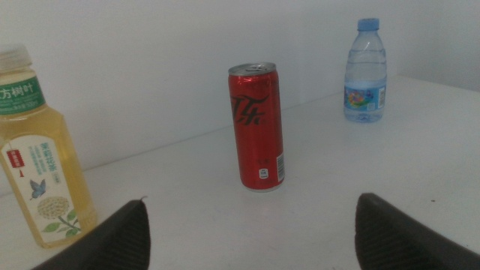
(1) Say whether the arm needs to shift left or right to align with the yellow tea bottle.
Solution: Left.
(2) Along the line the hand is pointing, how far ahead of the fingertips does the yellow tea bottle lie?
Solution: Approx. 19 centimeters.
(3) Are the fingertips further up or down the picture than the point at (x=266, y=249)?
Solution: Up.
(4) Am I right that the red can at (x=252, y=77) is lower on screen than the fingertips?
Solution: No.
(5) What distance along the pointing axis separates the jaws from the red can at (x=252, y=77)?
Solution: Approx. 25 centimeters.
